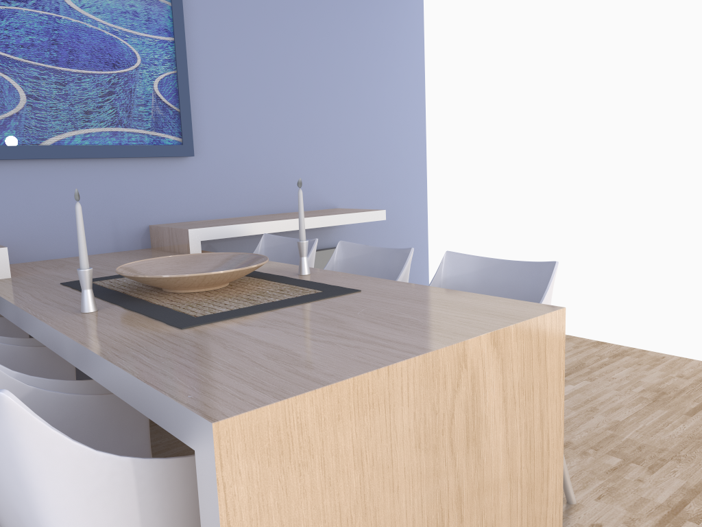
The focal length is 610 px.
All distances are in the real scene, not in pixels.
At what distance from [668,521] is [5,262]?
251cm

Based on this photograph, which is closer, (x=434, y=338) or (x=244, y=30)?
(x=434, y=338)

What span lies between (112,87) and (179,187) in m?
0.61

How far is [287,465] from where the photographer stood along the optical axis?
1015 millimetres

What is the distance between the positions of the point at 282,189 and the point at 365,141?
0.76 metres

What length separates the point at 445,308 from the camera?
1.60m

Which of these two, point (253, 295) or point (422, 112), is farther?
point (422, 112)

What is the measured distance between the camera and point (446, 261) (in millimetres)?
2144

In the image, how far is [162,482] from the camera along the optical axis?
104 cm

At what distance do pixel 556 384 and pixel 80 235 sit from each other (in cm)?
134

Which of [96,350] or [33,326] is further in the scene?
[33,326]

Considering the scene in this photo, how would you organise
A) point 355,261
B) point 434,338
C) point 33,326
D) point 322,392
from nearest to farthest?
point 322,392 → point 434,338 → point 33,326 → point 355,261

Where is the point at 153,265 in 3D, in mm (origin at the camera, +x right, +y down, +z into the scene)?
(-694, 8, 2142)

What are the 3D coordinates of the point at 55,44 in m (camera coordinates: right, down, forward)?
(-1.36, -1.00, 2.79)

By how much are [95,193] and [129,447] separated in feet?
6.30

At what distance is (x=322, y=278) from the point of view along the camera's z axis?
83.5 inches

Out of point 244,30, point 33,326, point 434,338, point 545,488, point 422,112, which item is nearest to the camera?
point 434,338

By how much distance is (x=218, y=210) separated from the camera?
3481 mm

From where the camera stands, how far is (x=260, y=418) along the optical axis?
971mm

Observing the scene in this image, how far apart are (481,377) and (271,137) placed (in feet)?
8.68

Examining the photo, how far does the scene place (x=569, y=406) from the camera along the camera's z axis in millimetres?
2734

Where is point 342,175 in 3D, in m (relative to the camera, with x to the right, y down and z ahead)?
(-0.06, -0.59, 4.06)

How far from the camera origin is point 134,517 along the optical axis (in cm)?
101
